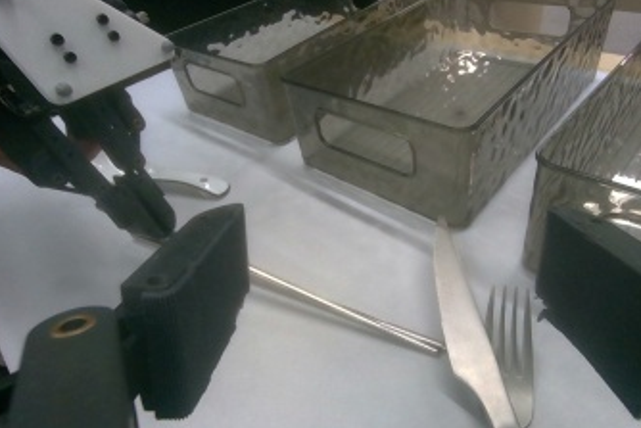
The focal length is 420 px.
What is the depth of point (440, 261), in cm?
23.7
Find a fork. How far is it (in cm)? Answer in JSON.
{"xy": [509, 332], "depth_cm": 21.3}
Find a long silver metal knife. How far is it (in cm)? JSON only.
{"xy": [473, 357], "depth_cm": 19.1}
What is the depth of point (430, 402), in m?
0.190
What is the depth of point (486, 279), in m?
0.238
